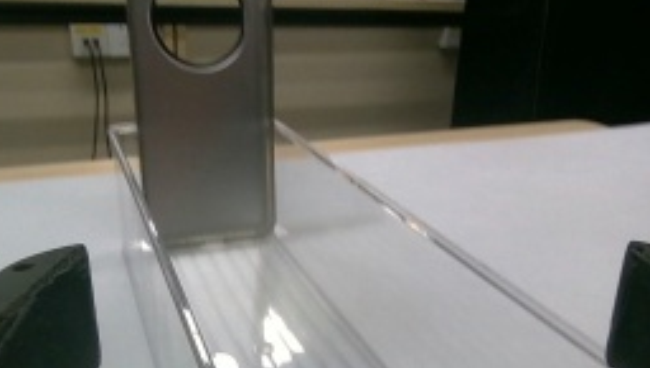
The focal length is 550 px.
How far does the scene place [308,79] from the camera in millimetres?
1743

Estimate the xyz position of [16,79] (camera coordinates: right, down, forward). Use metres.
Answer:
(-0.755, -0.254, 1.322)

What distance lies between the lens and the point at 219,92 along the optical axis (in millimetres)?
318

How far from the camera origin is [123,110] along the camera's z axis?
4.821 ft

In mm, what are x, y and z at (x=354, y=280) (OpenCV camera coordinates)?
(14, 46, 261)

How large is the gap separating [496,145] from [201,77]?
0.369 metres

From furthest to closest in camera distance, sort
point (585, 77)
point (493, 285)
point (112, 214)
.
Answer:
point (585, 77), point (112, 214), point (493, 285)

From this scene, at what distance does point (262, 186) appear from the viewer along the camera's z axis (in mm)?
341

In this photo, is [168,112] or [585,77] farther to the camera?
[585,77]

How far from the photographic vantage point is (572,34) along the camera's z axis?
1.592 meters

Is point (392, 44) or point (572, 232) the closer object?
point (572, 232)

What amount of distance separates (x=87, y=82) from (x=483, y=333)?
142.4 centimetres

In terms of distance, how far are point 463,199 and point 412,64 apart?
1.543m

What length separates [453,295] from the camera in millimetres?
193

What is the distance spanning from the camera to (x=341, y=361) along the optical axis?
0.781 ft

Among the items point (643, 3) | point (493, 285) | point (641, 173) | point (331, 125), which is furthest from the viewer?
point (331, 125)

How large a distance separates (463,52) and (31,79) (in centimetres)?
110.3

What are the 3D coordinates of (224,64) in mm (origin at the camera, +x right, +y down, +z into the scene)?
(-57, -67, 315)

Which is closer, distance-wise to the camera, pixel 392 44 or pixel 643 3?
pixel 643 3

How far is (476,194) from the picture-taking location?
451 millimetres

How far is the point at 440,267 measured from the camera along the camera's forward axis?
0.196 m

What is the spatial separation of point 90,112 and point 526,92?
3.964 ft

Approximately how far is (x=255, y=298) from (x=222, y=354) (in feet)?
0.153
